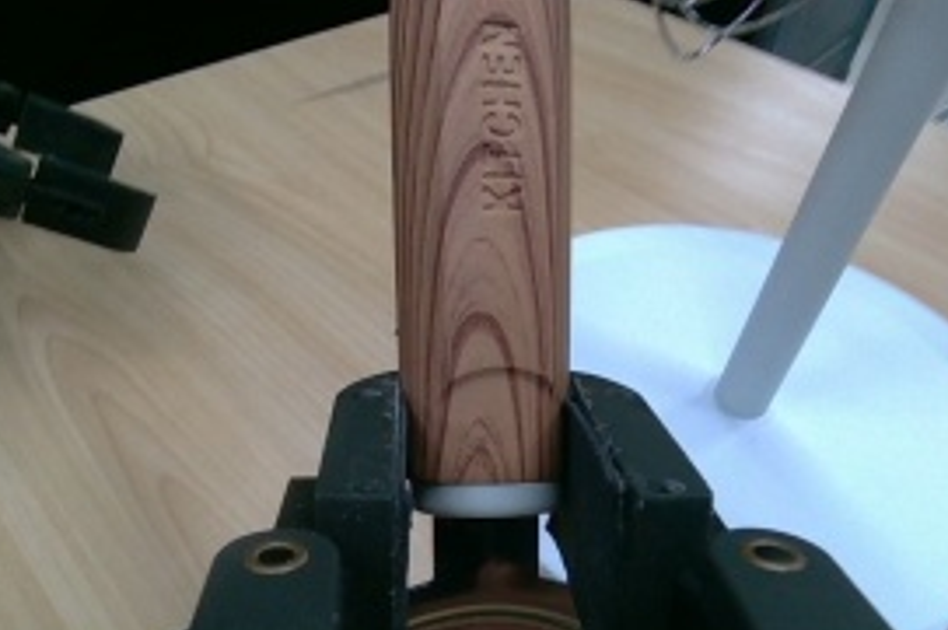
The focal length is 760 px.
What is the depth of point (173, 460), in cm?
25.2
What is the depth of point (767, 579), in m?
0.068
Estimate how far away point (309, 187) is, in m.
0.367
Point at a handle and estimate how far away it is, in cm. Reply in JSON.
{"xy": [480, 208], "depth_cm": 9.4}
